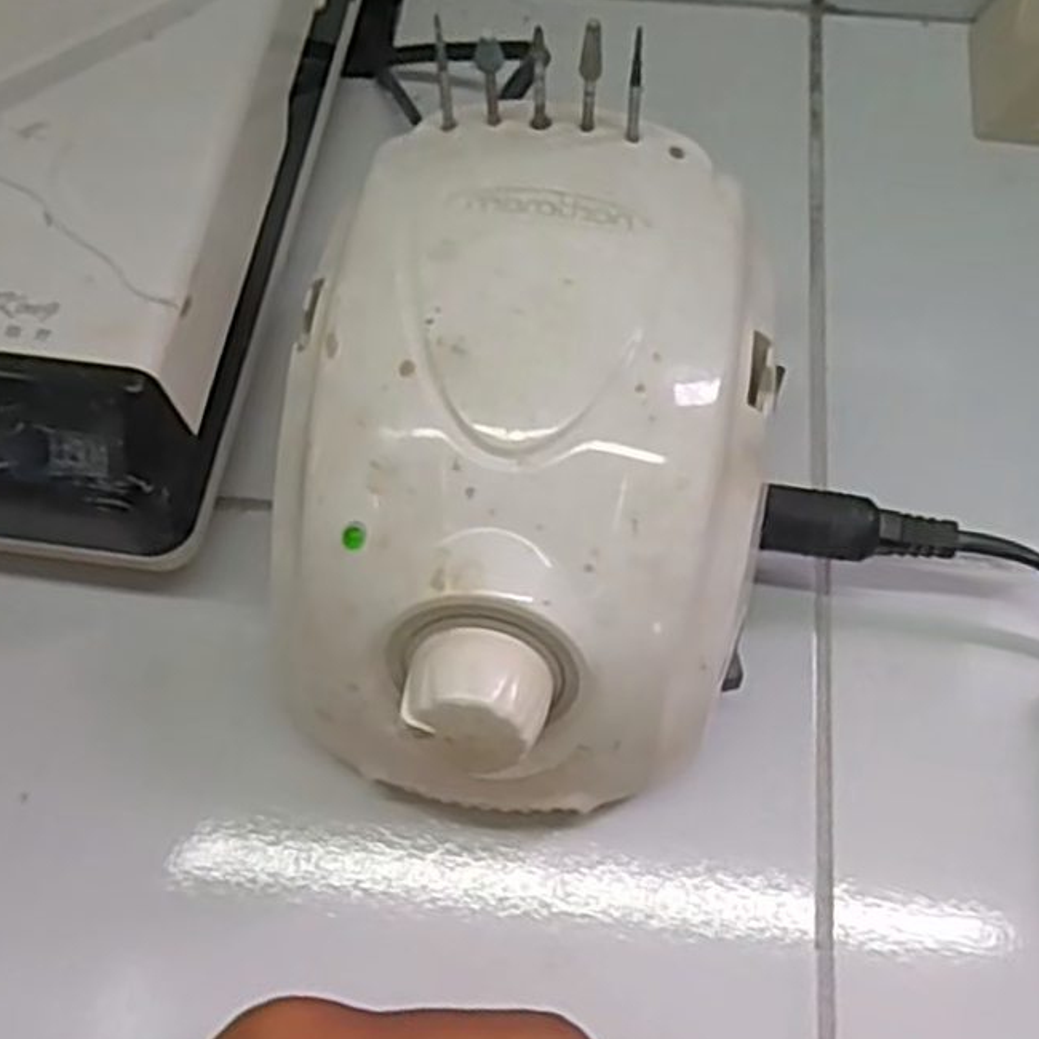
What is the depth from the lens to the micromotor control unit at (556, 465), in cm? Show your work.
Opposite edges: (525, 115), (525, 814)
Actual span parallel to the image plane: about 15.6 cm
Span in the image = 814 - 115 = 699 px
Focal length: about 1100 px
Distance = focal length * actual span / span in the image = 1100 * 15.6 / 699 = 24.5 cm
